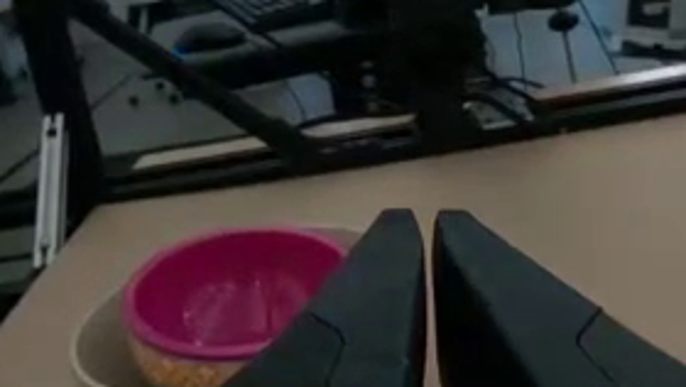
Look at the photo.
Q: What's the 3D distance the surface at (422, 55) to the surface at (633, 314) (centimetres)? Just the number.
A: 36.7
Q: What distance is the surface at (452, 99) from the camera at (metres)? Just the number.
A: 0.762
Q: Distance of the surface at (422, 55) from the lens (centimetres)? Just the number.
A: 74.9
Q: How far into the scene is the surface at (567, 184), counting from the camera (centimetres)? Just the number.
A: 63.9
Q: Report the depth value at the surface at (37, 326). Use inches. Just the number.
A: 22.3
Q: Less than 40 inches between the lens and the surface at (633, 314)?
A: yep
